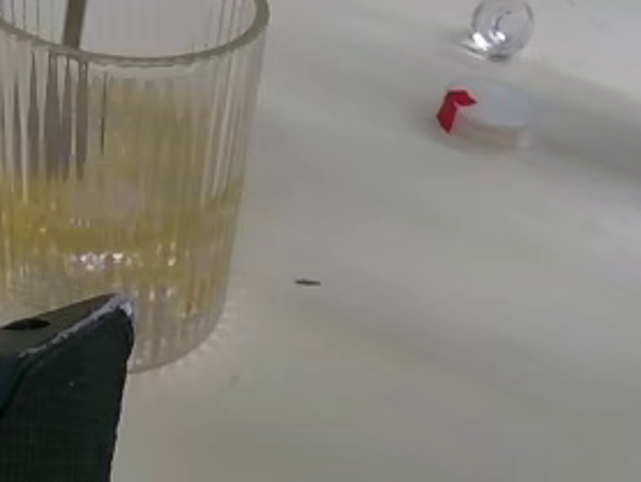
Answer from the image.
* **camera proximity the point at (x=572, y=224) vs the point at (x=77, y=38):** The point at (x=77, y=38)
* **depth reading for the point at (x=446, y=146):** 0.365 m
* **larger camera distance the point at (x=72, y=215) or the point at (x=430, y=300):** The point at (x=430, y=300)
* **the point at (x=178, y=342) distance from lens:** 0.251 m
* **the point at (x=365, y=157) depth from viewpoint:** 0.350 m
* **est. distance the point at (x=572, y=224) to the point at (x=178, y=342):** 0.162 m
